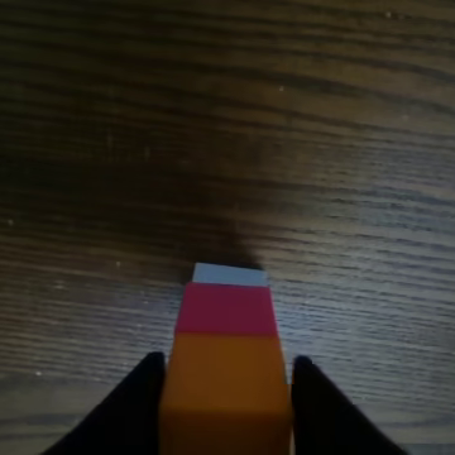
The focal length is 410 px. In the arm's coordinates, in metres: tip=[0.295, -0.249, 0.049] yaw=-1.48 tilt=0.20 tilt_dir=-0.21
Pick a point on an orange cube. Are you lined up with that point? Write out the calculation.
Orange cube: pixel (225, 387)
Spot straight below the gripper: (223, 380)
Offset right in the picture ≈ 0.000 m
Offset up in the picture ≈ 0.004 m
Picture right, in the arm's axes = (cos(yaw), sin(yaw)) = (cos(-1.48), sin(-1.48)) = (0.091, -0.996)
Picture up, in the arm's axes = (-sin(yaw), cos(yaw)) = (0.996, 0.091)
Move = offset right × picture right + offset up × picture up = 0.000 × (0.091, -0.996) + 0.004 × (0.996, 0.091) = (0.004, 0.000) m
Goal = tip + move = (0.295, -0.249) + (0.004, 0.000) = (0.299, -0.249) m
Distance to move = √(0.004² + 0.000²) = 0.004 m
Lined up (within 0.02 m)? 0.004 < 0.02, so yes
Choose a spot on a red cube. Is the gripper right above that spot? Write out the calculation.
Red cube: pixel (225, 310)
Spot straight below the gripper: (223, 380)
Offset right in the picture ≈ 0.001 m
Offset up in the picture ≈ 0.006 m
Picture right, in the arm's axes = (cos(yaw), sin(yaw)) = (cos(-1.48), sin(-1.48)) = (0.091, -0.996)
Picture up, in the arm's axes = (-sin(yaw), cos(yaw)) = (0.996, 0.091)
Move = offset right × picture right + offset up × picture up = 0.001 × (0.091, -0.996) + 0.006 × (0.996, 0.091) = (0.006, 0.000) m
Goal = tip + move = (0.295, -0.249) + (0.006, 0.000) = (0.301, -0.249) m
Distance to move = √(0.006² + 0.000²) = 0.006 m
Lined up (within 0.02 m)? 0.006 < 0.02, so yes
